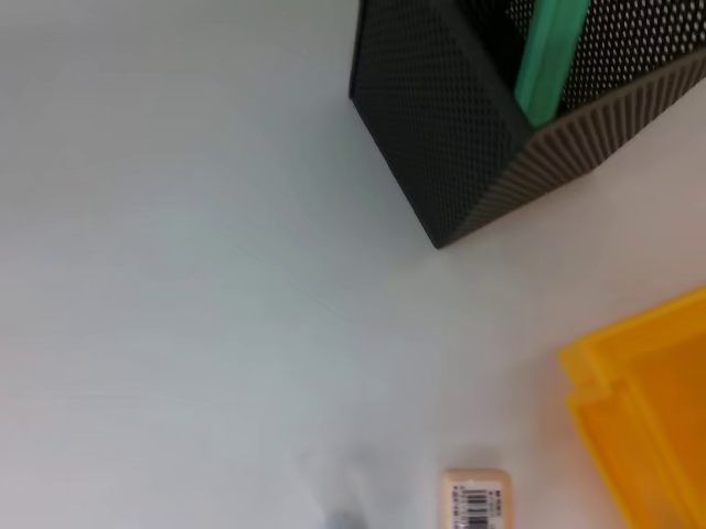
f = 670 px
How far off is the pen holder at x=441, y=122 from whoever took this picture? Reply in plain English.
In camera coordinates, the pen holder at x=441, y=122 has a depth of 0.187m.
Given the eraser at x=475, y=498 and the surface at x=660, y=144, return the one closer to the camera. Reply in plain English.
Of the eraser at x=475, y=498 and the surface at x=660, y=144, the shallower in depth is the eraser at x=475, y=498.
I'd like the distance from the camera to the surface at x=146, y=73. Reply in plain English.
The camera sees the surface at x=146, y=73 at a depth of 0.255m.
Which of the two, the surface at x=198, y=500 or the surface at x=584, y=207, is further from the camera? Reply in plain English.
Depth comparison of the surface at x=198, y=500 and the surface at x=584, y=207: the farther is the surface at x=584, y=207.
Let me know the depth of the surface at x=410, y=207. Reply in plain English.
The distance between the camera and the surface at x=410, y=207 comes out to 0.252m.
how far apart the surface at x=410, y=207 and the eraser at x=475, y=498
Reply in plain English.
The eraser at x=475, y=498 lies at a distance from the surface at x=410, y=207 of about 0.106m.
